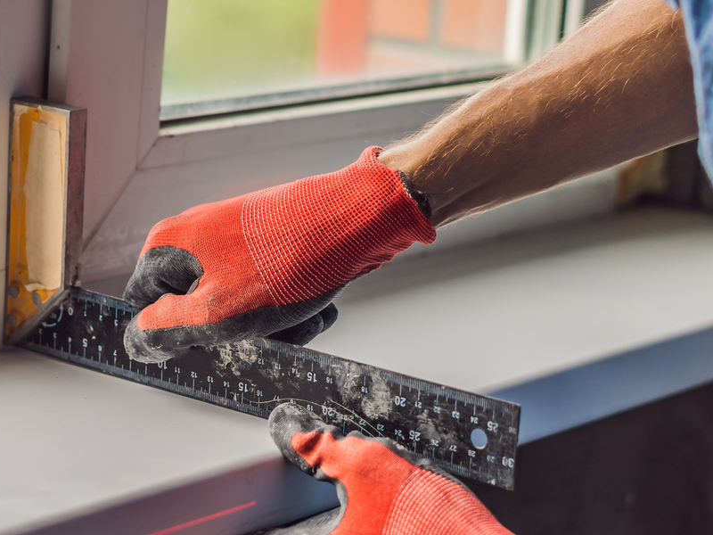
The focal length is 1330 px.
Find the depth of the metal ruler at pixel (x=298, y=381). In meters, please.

0.779 meters

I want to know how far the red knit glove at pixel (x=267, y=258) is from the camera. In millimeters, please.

742 millimeters

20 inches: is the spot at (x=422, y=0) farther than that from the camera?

yes

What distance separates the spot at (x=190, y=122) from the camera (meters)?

0.933 meters

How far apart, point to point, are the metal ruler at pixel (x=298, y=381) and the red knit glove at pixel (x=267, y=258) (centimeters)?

8.4 centimeters

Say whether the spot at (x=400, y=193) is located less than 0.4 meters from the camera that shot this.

no

